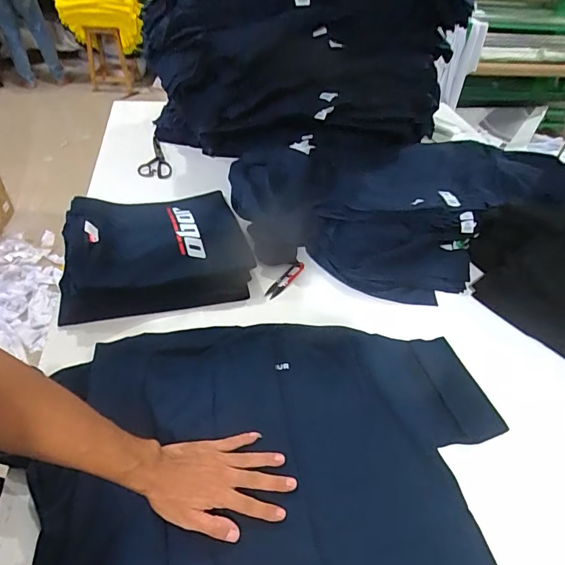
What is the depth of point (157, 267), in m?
0.824
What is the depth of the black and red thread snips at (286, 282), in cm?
84.6
